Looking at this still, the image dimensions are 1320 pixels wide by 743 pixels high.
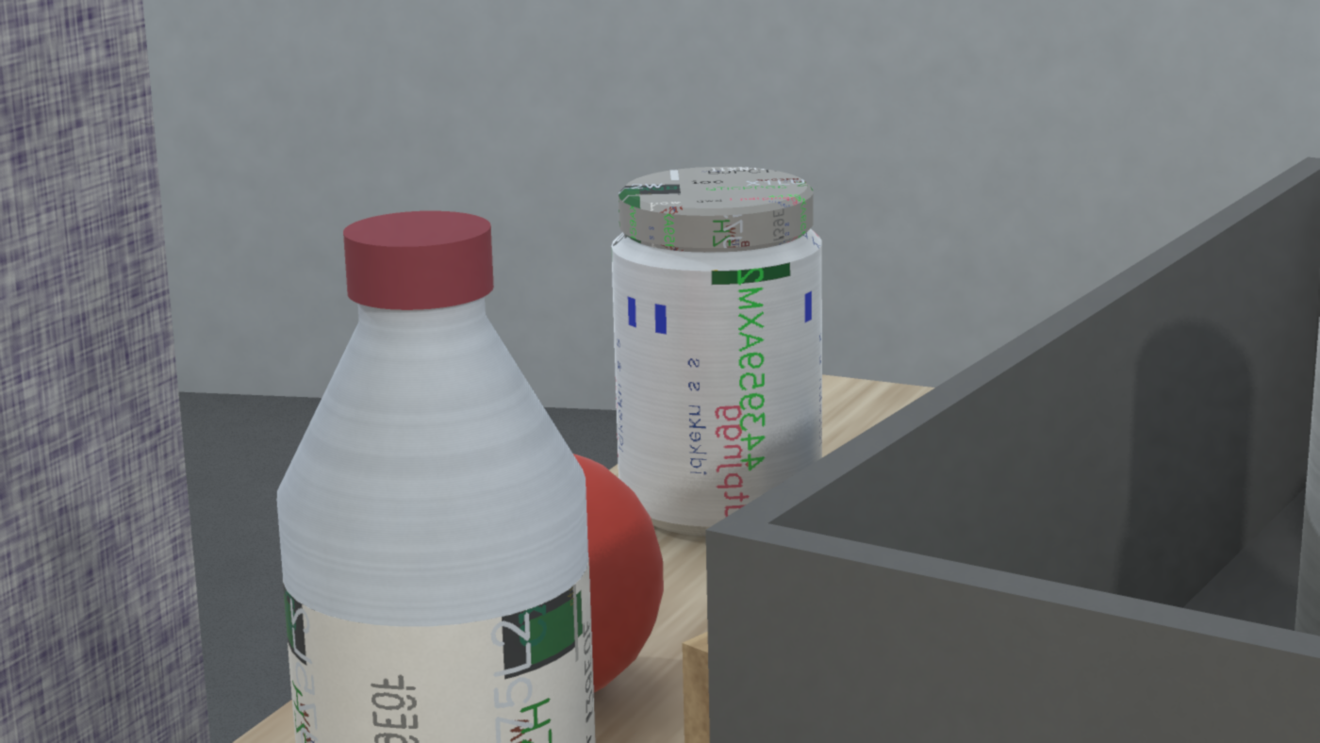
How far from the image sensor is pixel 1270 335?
29.98 inches

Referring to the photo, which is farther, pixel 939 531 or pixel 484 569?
pixel 939 531

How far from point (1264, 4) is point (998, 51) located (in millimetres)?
323

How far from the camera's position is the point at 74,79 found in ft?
3.417

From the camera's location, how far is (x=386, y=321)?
0.465 metres

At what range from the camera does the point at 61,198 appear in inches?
41.05

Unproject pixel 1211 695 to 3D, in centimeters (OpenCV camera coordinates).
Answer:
(10.2, 6.0, 42.7)

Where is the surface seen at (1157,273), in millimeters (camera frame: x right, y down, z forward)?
(142, -28, 661)

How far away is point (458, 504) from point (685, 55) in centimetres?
252.4

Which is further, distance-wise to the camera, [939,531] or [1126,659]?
[939,531]

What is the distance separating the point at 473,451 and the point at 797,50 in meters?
2.497

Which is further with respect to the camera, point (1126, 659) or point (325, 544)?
point (325, 544)

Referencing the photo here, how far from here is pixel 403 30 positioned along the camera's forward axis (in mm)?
3010

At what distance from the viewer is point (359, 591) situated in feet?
1.518

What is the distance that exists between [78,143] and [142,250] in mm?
71

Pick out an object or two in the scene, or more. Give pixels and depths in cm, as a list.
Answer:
- jar (716,339): 77.1 cm

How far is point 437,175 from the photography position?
10.042 ft

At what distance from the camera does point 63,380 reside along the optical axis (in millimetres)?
1058
